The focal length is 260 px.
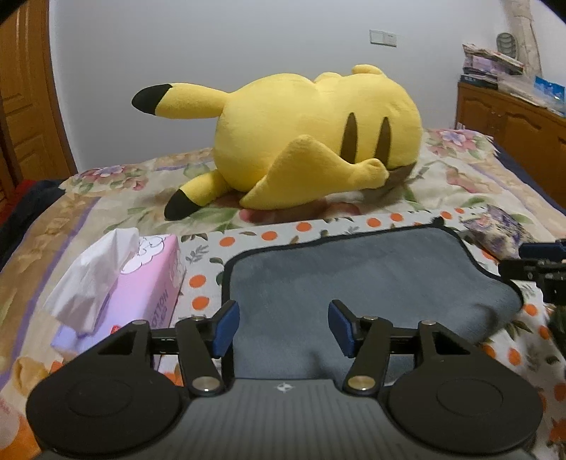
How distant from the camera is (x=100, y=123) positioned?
1185mm

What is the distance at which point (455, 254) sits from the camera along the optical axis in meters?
0.283

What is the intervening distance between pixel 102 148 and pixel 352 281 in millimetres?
1715

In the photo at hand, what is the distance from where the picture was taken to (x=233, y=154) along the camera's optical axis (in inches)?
15.40

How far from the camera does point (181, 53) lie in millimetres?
1058

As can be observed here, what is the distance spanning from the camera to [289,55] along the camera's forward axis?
1.159m

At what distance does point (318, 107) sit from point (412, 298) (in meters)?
0.327

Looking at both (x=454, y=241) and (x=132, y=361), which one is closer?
(x=132, y=361)

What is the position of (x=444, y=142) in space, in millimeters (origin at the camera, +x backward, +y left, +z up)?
(-705, -524, 338)

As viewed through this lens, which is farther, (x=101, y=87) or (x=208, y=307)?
(x=101, y=87)

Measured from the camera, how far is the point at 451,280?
24.8 centimetres

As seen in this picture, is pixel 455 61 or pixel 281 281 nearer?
pixel 281 281

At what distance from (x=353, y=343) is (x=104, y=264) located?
198mm

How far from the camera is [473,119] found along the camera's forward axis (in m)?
1.252

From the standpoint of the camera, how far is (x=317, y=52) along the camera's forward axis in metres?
1.159

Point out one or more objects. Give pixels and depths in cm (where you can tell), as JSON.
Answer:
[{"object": "grey-blue towel", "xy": [368, 280], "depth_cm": 26.5}, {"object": "pink tissue box", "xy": [142, 283], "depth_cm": 21.1}, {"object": "wooden cabinet", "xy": [513, 127]}, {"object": "big yellow plush toy", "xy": [311, 138], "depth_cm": 31.4}]

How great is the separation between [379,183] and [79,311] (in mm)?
427

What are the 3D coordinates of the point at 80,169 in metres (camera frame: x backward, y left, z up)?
(-1.325, 1.384, 0.506)
